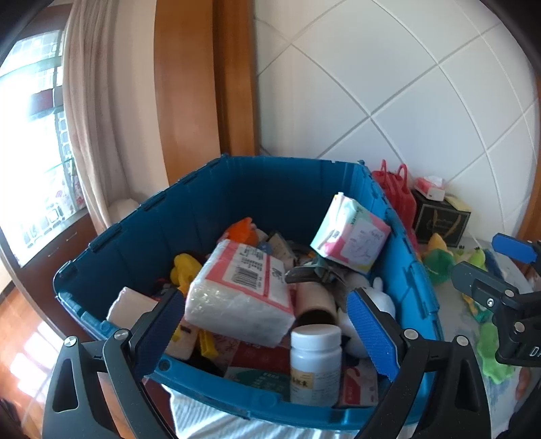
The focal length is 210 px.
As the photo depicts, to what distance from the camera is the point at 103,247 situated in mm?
222

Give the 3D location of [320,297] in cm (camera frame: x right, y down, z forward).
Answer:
(5.3, 6.7, 19.5)

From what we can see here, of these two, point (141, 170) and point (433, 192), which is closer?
point (433, 192)

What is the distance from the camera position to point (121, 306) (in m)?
0.151

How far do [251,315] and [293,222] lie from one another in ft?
1.624

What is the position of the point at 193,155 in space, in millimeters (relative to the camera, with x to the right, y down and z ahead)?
(-285, -292, 747)

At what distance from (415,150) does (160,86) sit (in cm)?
103.7

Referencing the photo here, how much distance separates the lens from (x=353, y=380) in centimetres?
14.8

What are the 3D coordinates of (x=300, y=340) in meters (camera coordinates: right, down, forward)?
(0.027, 0.088, 0.149)

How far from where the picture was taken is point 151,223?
12.31 inches

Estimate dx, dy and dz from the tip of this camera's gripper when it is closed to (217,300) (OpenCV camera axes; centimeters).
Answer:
(-3.8, 1.9, 2.2)

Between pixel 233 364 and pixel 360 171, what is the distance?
47.0cm

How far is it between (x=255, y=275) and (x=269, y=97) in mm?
743

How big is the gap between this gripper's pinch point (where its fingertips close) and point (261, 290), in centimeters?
4.2

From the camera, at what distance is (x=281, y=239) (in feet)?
1.973

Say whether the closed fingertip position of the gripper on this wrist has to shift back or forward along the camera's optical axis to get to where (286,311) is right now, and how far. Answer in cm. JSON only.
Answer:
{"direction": "forward", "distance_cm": 2.9}

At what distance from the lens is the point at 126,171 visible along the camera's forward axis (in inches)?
44.56

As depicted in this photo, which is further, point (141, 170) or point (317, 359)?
point (141, 170)

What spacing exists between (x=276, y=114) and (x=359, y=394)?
0.839 meters

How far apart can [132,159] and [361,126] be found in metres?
1.276

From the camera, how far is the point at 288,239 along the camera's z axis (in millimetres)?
663

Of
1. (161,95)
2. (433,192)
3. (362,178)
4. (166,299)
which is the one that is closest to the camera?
(166,299)

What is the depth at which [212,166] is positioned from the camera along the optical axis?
1.642ft

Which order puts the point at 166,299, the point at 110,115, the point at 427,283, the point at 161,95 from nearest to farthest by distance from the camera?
the point at 166,299
the point at 427,283
the point at 161,95
the point at 110,115

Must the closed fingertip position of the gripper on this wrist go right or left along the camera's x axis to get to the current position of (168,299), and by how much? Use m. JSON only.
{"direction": "left", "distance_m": 0.048}

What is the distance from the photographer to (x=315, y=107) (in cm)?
66.1
